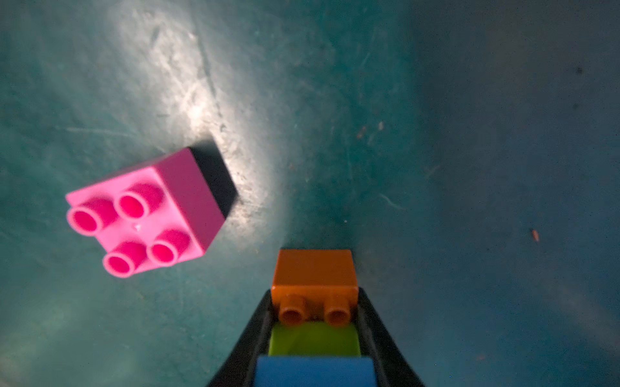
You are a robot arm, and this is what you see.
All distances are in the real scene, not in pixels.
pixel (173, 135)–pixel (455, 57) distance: 9.7 cm.
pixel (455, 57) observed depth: 6.8 cm.
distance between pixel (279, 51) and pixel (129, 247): 7.5 cm.
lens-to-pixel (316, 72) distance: 7.0 cm.
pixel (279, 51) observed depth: 6.7 cm.
